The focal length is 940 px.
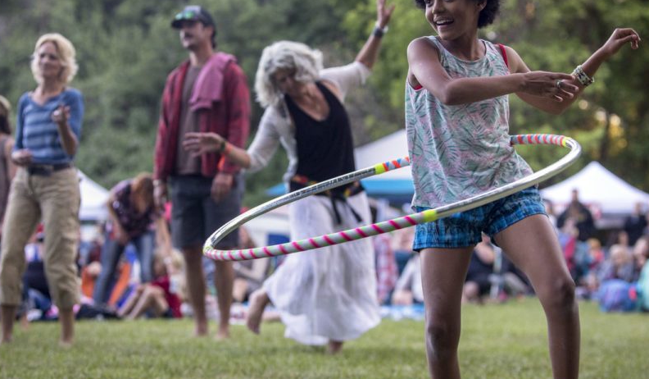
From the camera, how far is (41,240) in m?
12.8

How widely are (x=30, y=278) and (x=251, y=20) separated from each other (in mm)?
23232

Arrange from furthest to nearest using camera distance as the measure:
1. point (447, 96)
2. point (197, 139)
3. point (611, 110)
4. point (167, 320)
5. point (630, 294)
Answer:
point (611, 110) > point (630, 294) > point (167, 320) > point (197, 139) > point (447, 96)

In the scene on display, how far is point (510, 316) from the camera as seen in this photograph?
1336 cm

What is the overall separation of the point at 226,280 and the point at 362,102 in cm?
2891

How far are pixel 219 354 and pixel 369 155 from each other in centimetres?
1566

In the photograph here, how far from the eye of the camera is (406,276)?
49.8 ft

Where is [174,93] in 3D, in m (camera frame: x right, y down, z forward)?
(-1.31, -0.84, 8.22)

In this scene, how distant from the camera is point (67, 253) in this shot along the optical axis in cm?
717

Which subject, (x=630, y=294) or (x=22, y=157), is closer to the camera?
(x=22, y=157)

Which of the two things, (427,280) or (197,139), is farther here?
(197,139)

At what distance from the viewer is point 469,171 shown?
3.77m

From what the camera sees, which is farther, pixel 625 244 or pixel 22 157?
pixel 625 244

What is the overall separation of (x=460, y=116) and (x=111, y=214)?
357 inches

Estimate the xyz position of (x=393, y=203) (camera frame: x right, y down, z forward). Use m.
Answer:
(1.75, 0.34, 23.68)

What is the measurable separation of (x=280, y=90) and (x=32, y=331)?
4.01 meters

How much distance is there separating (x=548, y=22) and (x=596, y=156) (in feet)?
23.2

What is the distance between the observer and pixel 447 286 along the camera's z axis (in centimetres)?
375

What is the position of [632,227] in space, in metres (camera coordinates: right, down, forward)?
(7.00, 0.87, 21.24)

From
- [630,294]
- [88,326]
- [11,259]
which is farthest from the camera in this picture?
[630,294]

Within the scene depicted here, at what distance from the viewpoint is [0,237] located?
367 inches

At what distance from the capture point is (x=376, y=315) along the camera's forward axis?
7.20 meters

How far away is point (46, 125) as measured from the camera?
730 centimetres
